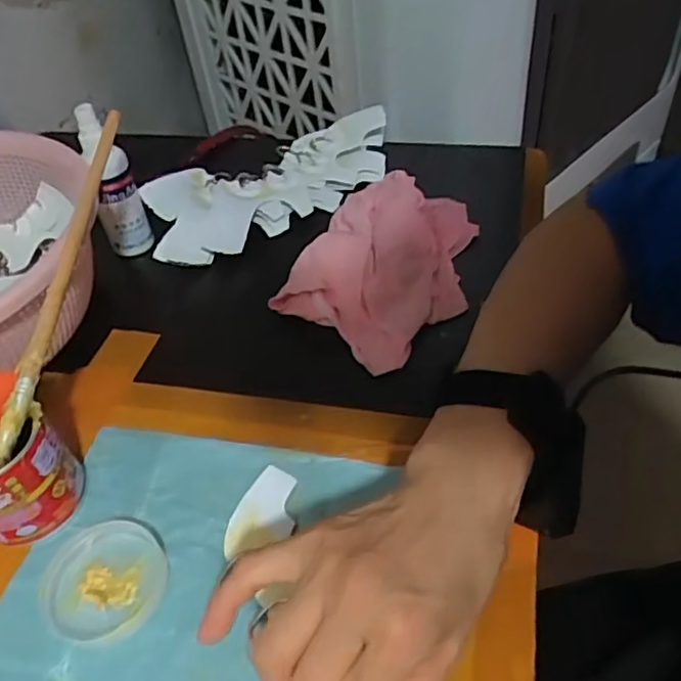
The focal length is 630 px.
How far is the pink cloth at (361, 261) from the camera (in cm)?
50.0
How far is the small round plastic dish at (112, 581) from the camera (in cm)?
35.3
